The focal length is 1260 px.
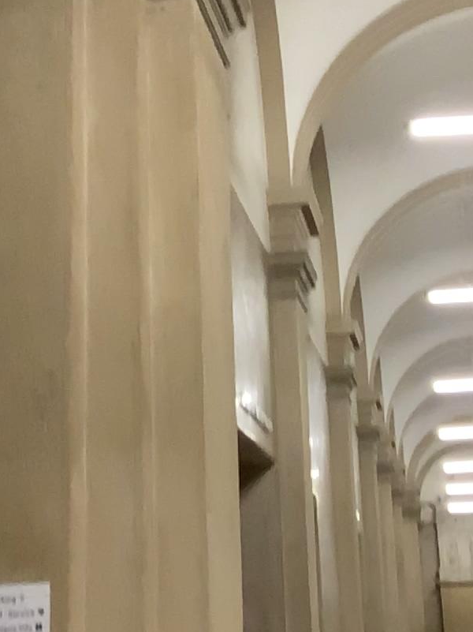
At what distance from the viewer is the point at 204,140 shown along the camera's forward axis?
479 centimetres

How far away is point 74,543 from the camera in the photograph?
12.9 feet

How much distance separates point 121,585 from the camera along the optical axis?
4.01 m

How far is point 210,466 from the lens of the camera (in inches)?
174

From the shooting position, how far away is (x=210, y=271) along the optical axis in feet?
15.4

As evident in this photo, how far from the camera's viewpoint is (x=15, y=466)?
3.98 m

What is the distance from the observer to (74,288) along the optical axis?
13.6 ft
